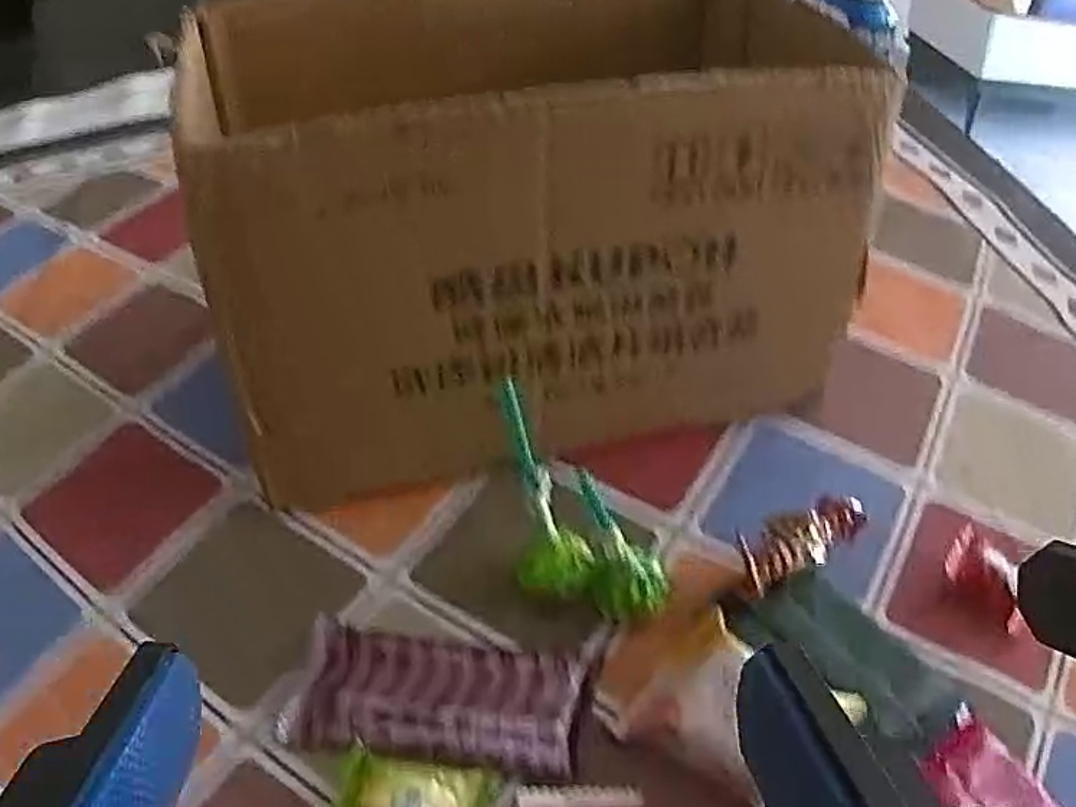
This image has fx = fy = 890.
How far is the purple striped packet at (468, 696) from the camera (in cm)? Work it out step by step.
True size ≈ 8.9 cm
Opposite edges: (307, 673), (590, 714)
Apparent size = √((590 - 307)² + (714 - 673)²) = 286 px
Depth = focal length × true size / apparent size = 890 × 8.9 / 286 = 27.7 cm
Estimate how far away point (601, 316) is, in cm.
28.7
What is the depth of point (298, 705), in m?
0.263
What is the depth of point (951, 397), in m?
0.351
